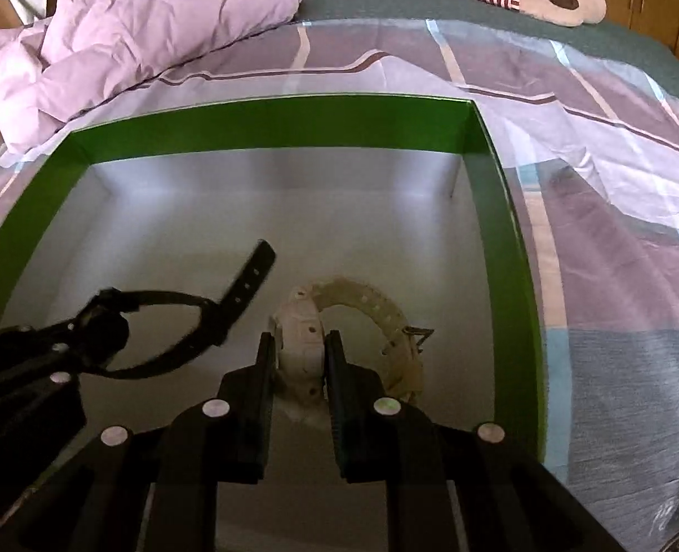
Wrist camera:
Point (394, 116) — depth? Use a full sentence.
The depth of point (394, 116) is 16.3 cm.
Point (295, 357) — depth? Use a full sentence.
The depth of point (295, 357) is 10.5 cm.
Point (472, 86) — depth? Use a full sentence.
The depth of point (472, 86) is 29.0 cm.
Point (94, 93) — depth? Use a full sentence.
The depth of point (94, 93) is 32.3 cm.
Point (111, 199) — depth? Use a full sentence.
The depth of point (111, 199) is 22.1 cm.
Point (40, 359) — depth? Use a full sentence.
The depth of point (40, 359) is 8.8 cm.
What's the distance from my viewpoint to point (571, 365)? Use a full sentence.
The distance between the lens and point (571, 365) is 14.5 cm.
If you stretched a string from point (472, 86) straight to point (111, 199), how long would it be? Use a full sentence.
Point (111, 199) lies at a distance from point (472, 86) of about 35.0 cm.
